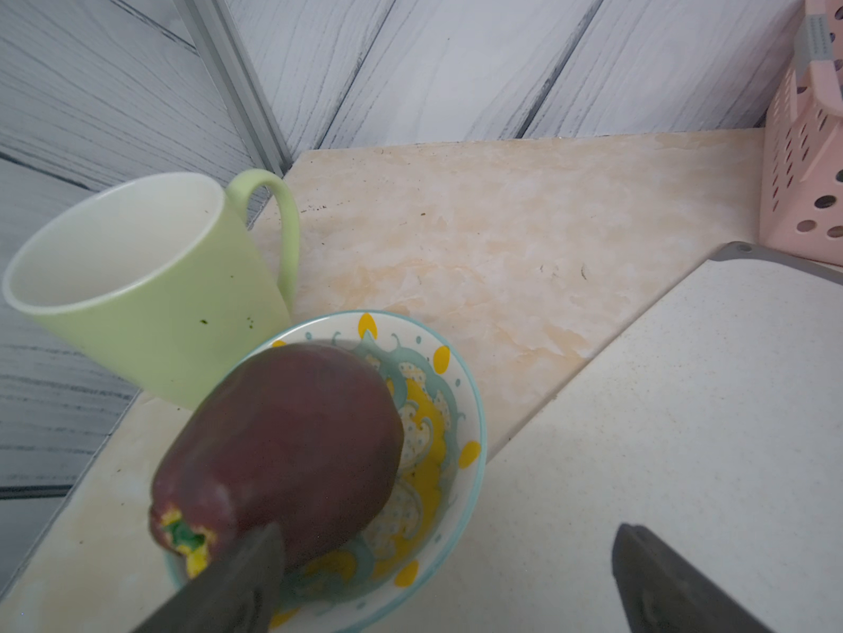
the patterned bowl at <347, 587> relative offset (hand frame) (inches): left: 1.1 / down: 1.6 / forward: 0.3
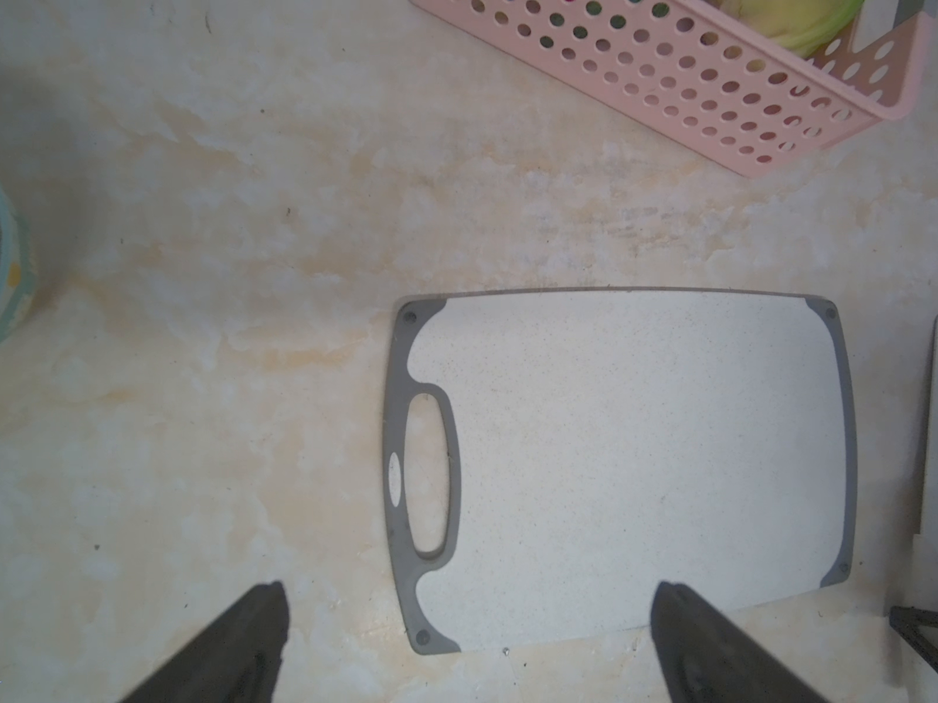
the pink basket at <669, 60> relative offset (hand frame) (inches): right: 4.7 / up: 5.1 / forward: 7.8
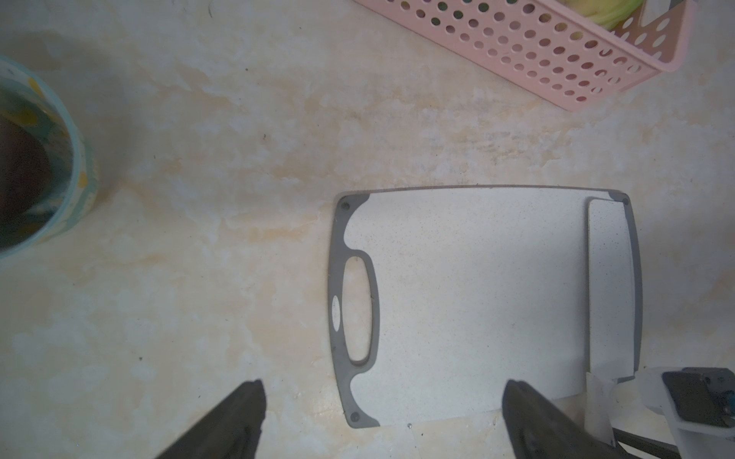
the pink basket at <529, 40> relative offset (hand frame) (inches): right: 5.1 / up: 5.0 / forward: 7.6
